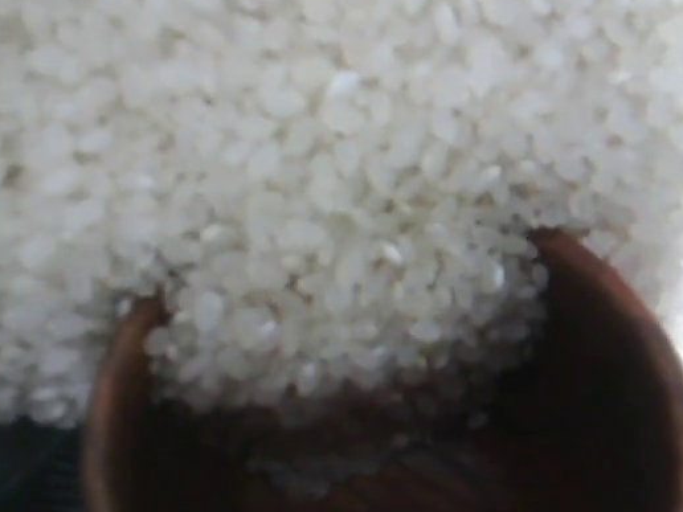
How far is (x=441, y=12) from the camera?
0.261ft

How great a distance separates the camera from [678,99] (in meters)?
0.093

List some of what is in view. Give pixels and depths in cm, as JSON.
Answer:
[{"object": "cup", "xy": [634, 390], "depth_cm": 8.3}, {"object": "rice", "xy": [343, 139], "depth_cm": 8.2}]

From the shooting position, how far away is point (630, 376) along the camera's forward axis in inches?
3.28

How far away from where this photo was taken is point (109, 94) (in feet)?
0.251

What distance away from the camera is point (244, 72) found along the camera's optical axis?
0.078 meters

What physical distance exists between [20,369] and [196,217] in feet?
0.094

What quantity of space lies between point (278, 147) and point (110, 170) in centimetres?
2.0

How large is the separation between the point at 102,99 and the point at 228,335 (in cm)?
3.4

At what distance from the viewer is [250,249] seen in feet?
0.280

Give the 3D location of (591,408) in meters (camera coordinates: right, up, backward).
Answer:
(0.035, -0.021, -0.091)

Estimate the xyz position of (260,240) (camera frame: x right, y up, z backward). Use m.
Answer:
(-0.011, 0.002, -0.085)

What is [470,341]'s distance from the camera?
9.8 cm

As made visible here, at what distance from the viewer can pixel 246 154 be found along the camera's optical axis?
81mm

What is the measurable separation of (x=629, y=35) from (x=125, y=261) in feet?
0.240
